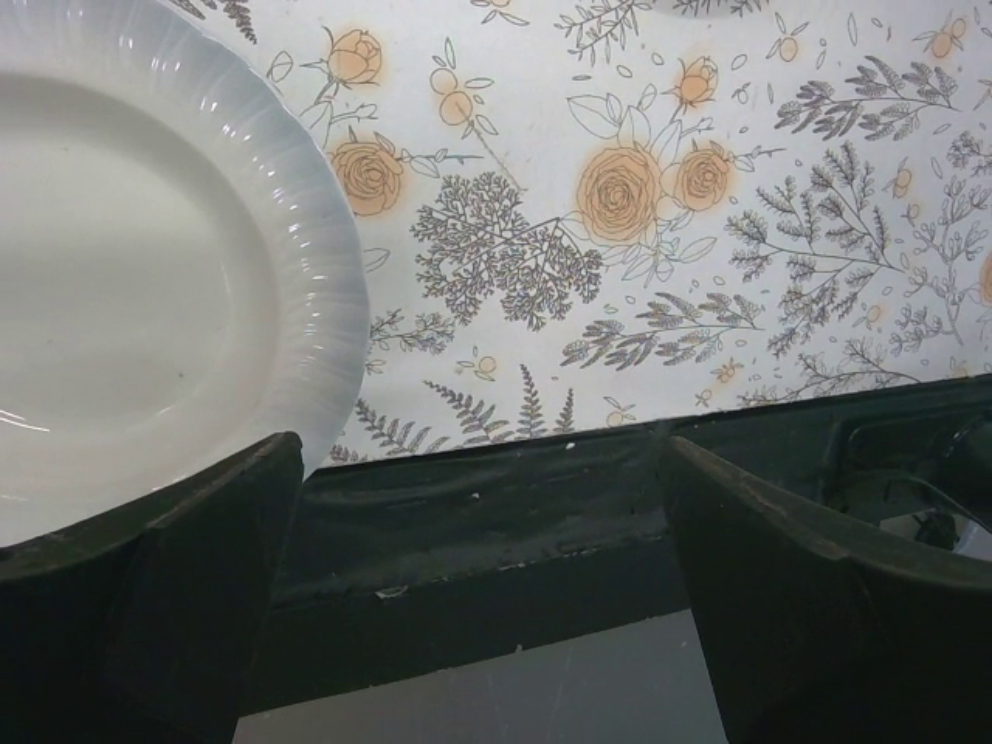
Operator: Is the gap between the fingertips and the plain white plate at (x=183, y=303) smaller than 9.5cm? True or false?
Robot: false
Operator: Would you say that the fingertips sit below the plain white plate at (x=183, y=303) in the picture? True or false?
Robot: true
